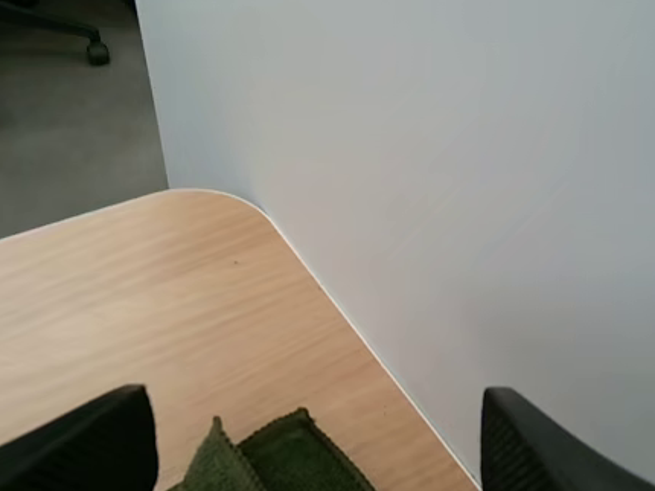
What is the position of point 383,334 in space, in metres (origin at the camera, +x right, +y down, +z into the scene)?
(0.023, 0.037, 0.242)

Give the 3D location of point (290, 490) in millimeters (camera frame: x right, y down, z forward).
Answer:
(-13, 84, 204)

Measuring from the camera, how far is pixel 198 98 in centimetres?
33.3

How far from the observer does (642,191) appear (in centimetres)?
11.1

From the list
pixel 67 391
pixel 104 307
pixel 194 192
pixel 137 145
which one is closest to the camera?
pixel 67 391

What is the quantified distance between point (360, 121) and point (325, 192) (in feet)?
0.163

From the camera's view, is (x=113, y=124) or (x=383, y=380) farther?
(x=113, y=124)

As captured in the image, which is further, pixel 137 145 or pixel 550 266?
pixel 137 145

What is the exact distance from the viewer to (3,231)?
3.947 ft

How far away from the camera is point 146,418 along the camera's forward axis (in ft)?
0.388

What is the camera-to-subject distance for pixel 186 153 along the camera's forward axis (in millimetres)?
388

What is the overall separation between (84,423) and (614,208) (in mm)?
107

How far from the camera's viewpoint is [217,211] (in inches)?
12.14

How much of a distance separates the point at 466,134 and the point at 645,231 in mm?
53

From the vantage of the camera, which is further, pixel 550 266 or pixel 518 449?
pixel 550 266

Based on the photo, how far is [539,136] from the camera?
129mm

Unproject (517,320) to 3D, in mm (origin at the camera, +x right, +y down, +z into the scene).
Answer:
(53, 21, 161)

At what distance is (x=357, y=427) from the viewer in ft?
0.761

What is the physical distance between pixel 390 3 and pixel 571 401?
11.8 centimetres

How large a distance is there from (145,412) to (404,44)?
0.111 meters

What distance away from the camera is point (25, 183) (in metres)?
1.300

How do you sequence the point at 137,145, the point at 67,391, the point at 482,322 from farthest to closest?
the point at 137,145 → the point at 67,391 → the point at 482,322

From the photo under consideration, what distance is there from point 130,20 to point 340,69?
5.963 ft
